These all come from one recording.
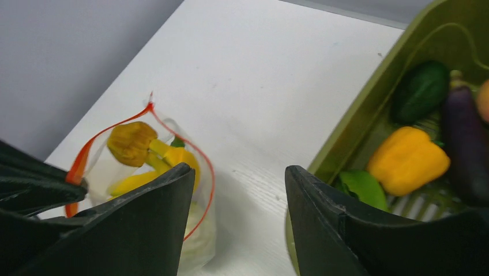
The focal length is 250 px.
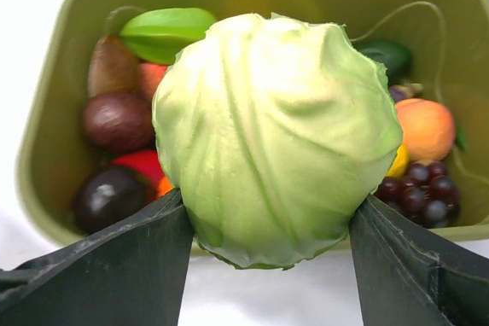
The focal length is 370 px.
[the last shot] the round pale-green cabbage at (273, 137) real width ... 8 centimetres
